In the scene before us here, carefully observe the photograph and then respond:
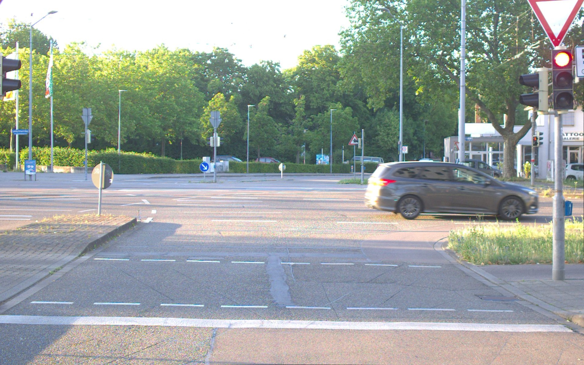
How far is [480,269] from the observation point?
16.1 m

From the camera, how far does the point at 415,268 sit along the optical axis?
16.0 metres

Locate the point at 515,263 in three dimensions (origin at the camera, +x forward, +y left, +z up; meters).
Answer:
(16.40, -3.55, -1.32)

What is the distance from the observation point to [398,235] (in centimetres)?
2201

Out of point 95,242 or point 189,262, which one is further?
point 95,242

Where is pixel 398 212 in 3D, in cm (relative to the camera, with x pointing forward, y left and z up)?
(2652, -277, -86)

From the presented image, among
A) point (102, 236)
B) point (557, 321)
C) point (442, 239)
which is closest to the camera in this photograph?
point (557, 321)

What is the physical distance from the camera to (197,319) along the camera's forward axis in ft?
34.8

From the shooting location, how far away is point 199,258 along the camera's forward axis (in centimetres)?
1640

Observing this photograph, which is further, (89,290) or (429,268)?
(429,268)

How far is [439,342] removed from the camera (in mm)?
9440

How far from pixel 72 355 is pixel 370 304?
4.40 meters

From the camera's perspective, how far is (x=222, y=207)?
29754mm

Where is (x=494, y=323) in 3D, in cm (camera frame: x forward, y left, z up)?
(1065, -209, -147)

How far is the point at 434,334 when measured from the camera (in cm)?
972

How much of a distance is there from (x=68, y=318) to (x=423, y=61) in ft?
188

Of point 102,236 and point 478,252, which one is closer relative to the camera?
point 478,252

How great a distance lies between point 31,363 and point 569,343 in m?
4.74

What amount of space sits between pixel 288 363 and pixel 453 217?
1972 centimetres

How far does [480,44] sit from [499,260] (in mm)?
50349

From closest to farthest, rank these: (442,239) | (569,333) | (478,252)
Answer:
1. (569,333)
2. (478,252)
3. (442,239)

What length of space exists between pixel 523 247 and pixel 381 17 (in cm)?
4996

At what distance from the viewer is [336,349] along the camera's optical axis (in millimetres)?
8889
